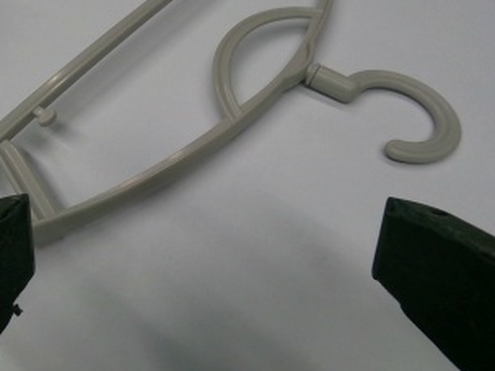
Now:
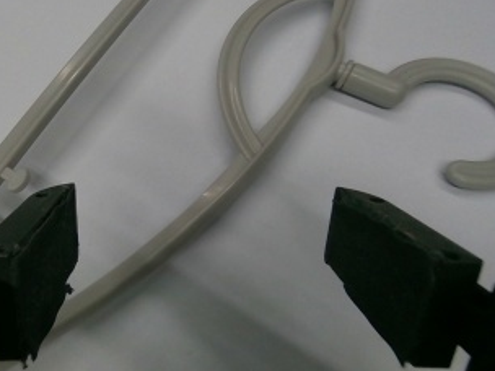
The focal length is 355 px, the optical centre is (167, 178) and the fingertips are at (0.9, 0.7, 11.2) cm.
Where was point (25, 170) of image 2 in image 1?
[53, 111]
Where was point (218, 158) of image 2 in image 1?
[208, 121]
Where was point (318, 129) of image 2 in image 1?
[288, 112]
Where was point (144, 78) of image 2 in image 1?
[153, 64]
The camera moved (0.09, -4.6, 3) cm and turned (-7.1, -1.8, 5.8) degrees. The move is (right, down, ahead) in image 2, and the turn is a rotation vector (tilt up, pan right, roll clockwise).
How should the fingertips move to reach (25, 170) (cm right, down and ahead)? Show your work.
Match in image 1: (53, 111)
Lens distortion: small
Without the rotation = (53, 111) rotated by (7.1, 1.8, -5.8) degrees = (53, 77)
Shift in y = 77 - 170 = -93 px
Pixels from centre = 77 - 178 = -101 px
Depth = (focal length * move down - pixels from centre * move ahead) / shift = (355 * (-4.6) - (-101) * 3) / (-93) = (-1633 - (-303)) / (-93) = -1330 / (-93) = 14.3 cm
Right of the camera = (x - centre x) * depth / focal length = (25 - 167) * 14.3 / 355 = -5.7 cm
Down from the camera = (y - centre y) * depth / focal length = (170 - 178) * 14.3 / 355 = -0.3 cm
Offset = (right, down, depth) - fingertips = (-5.7, -0.3, 14.3) - (0.9, 0.7, 11.2) = (-6.6, -1.0, 3.1) cm
Would the fingertips close on that exact spot? no
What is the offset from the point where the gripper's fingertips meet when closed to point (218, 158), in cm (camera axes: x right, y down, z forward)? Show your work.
Match in image 1: (208, 121)
Lens distortion: small
Without the rotation = (208, 121) rotated by (7.1, 1.8, -5.8) degrees = (212, 70)
Shift in y = 70 - 158 = -88 px
Pixels from centre = 70 - 178 = -108 px
Depth = (focal length * move down - pixels from centre * move ahead) / shift = (355 * (-4.6) - (-108) * 3) / (-88) = (-1633 - (-324)) / (-88) = -1309 / (-88) = 14.9 cm
Right of the camera = (x - centre x) * depth / focal length = (218 - 167) * 14.9 / 355 = 2.1 cm
Down from the camera = (y - centre y) * depth / focal length = (158 - 178) * 14.9 / 355 = -0.8 cm
Offset = (right, down, depth) - fingertips = (2.1, -0.8, 14.9) - (0.9, 0.7, 11.2) = (1.2, -1.5, 3.7) cm
Would the fingertips close on that exact spot? no
